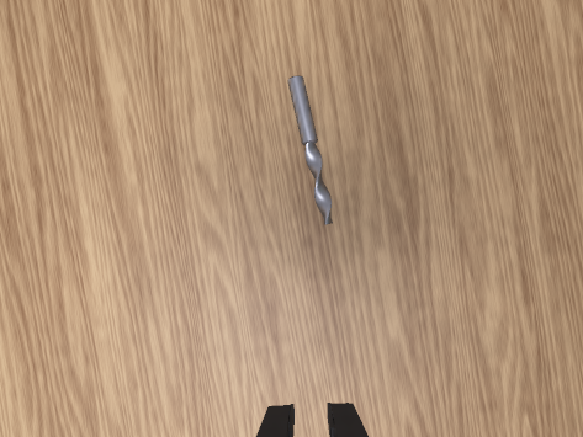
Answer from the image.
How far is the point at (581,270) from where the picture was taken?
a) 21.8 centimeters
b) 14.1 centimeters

a

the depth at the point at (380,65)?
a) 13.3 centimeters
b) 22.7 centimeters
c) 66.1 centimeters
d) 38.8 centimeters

b

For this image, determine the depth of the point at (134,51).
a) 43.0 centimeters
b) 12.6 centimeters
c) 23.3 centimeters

c

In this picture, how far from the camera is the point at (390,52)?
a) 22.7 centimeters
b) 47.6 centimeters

a

